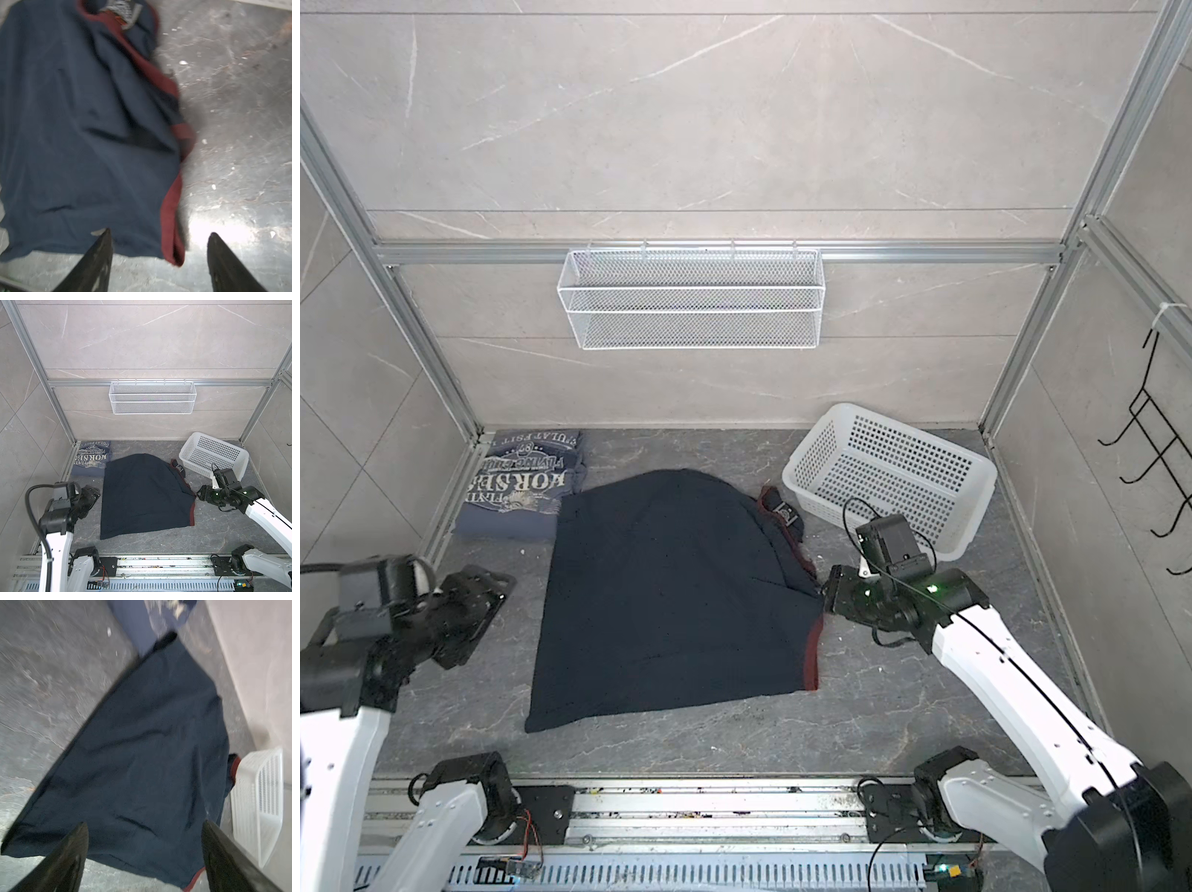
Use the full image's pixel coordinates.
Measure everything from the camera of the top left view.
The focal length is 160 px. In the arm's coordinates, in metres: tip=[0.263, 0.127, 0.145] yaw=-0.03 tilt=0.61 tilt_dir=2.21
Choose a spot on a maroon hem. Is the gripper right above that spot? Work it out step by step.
Maroon hem: at (171, 214)
Where the gripper would land: (200, 184)
Offset right in the picture: about -0.028 m
Offset up in the picture: about -0.029 m
Picture right, in the arm's axes = (cos(yaw), sin(yaw)) = (cos(-0.03), sin(-0.03)) = (1.000, -0.030)
Picture up, in the arm's axes = (-sin(yaw), cos(yaw)) = (0.030, 1.000)
Move = offset right * picture right + offset up * picture up = -0.028 * (1.000, -0.030) + (-0.029) * (0.030, 1.000) = (-0.029, -0.028) m
New position = tip + move = (0.263, 0.127) + (-0.029, -0.028) = (0.234, 0.099) m
Length of the move = sqrt((-0.029)^2 + (-0.028)^2) = 0.040 m
Lined up (within 0.02 m)? 0.040 >= 0.02, so no
